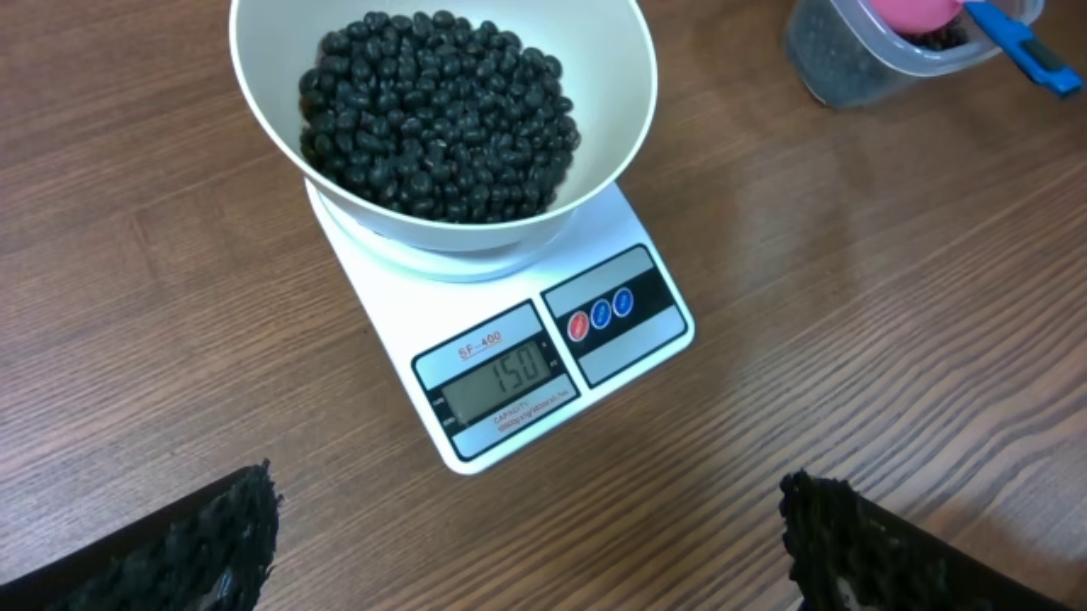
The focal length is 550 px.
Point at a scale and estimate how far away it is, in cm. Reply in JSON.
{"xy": [527, 325], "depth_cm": 27.6}
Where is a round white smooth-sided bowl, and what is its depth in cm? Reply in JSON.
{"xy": [590, 33], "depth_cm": 26.9}
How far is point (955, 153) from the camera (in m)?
0.412
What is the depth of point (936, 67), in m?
0.327
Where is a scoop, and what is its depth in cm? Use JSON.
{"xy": [1050, 68], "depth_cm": 31.4}
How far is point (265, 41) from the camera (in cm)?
21.8
